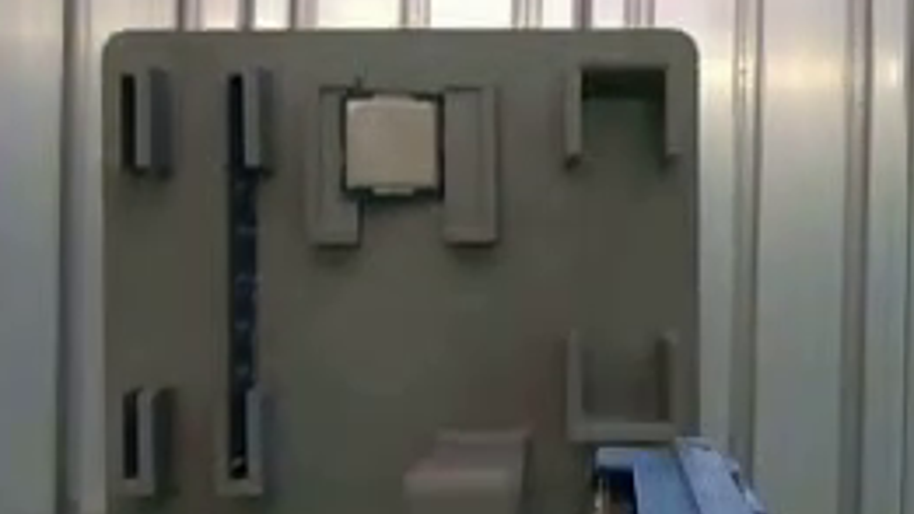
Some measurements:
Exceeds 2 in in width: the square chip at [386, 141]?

No

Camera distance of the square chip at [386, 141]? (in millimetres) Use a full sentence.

In camera coordinates, the square chip at [386, 141] has a depth of 477 mm.

